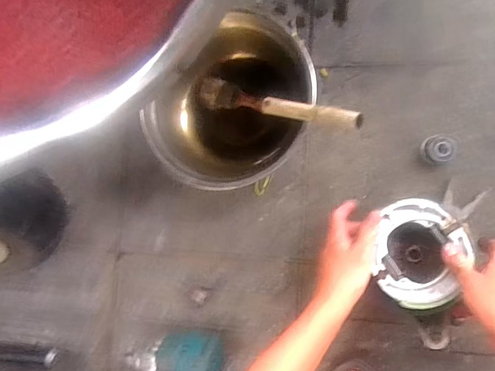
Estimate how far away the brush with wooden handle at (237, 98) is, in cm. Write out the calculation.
Edge pixels: (195, 90), (363, 115)
Actual span ≈ 23.5 cm
Span in pixels = √((363 − 195)² + (115 − 90)²) = 170 px
Focal length ≈ 380 px
Distance = focal length × actual span ÷ span in pixels = 380 × 23.5 ÷ 170 = 52.5 cm
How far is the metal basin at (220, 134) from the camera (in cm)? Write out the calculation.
Edge pixels: (298, 38), (173, 178)
Actual span ≈ 27.5 cm
Span in pixels = √((298 − 173)² + (178 − 38)²) = 188 px
Distance = focal length × actual span ÷ span in pixels = 380 × 27.5 ÷ 188 = 55.6 cm
